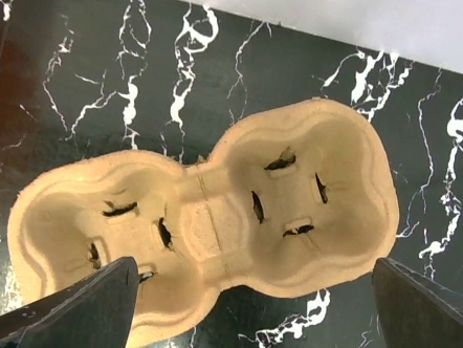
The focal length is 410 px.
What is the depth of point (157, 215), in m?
0.263
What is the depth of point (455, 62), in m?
0.316
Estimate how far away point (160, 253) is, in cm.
26.6
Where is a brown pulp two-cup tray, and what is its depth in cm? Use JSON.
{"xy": [288, 213], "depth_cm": 27.5}
